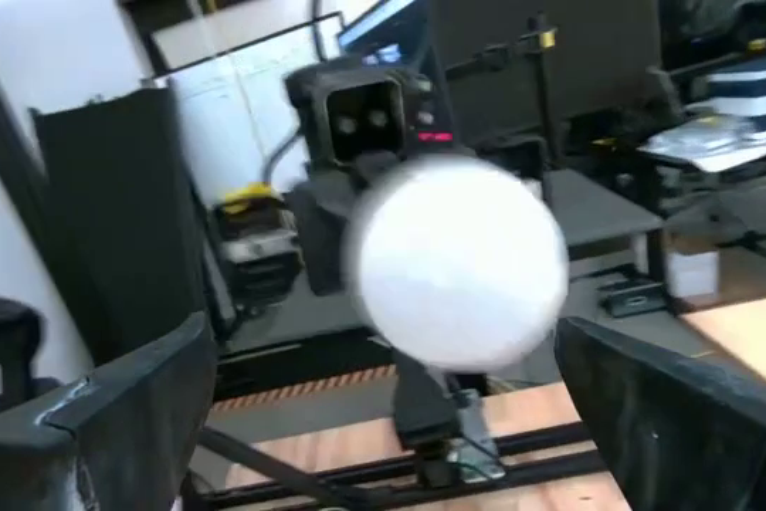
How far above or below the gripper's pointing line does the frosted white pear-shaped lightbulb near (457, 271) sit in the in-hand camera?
I'd say 6 mm up.
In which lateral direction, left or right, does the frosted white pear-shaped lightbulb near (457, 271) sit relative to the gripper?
Pretty sure it's right.
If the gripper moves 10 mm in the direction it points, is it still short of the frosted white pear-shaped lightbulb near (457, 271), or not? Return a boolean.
true
